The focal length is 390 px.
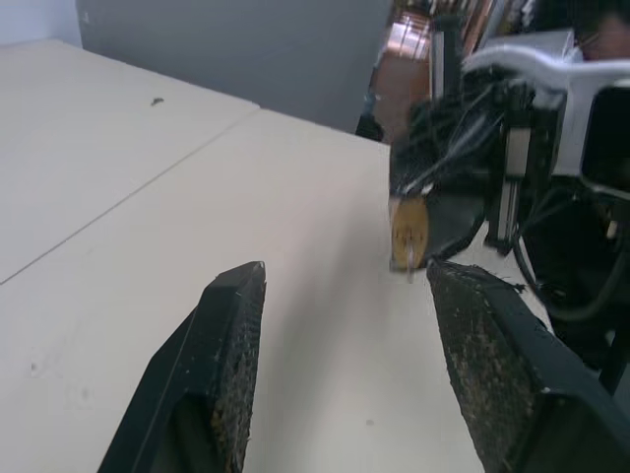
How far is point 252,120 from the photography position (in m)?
0.541

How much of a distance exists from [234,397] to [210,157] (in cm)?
39.0

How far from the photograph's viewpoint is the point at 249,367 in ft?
0.253

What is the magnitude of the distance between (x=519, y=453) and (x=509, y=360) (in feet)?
0.050

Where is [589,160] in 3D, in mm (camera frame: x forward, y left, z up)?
(147, -105, 30)

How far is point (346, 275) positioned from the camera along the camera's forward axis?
1.036ft

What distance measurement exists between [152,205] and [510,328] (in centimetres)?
32.3

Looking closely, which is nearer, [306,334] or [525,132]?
[525,132]

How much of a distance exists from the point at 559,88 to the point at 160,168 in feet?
1.119

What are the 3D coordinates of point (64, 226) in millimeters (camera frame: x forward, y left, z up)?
(288, 188, 10)

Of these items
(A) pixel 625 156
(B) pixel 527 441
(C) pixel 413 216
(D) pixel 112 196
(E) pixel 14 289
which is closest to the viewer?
(B) pixel 527 441

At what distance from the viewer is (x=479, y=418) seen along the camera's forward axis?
73 millimetres

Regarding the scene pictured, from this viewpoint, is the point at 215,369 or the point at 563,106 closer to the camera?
the point at 215,369

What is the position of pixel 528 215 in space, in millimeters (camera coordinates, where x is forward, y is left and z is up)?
(160, -89, 10)

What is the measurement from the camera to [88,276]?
0.847ft

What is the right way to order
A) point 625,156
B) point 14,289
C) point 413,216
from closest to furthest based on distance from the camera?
point 413,216 < point 625,156 < point 14,289

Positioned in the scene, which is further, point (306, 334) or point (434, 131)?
point (306, 334)

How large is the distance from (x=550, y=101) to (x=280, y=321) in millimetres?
197

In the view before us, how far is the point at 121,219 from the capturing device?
31.0cm

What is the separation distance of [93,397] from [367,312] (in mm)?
180

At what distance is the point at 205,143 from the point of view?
45.1 cm

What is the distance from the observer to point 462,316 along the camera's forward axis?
81 millimetres

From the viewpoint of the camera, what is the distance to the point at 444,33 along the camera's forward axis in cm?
14.6
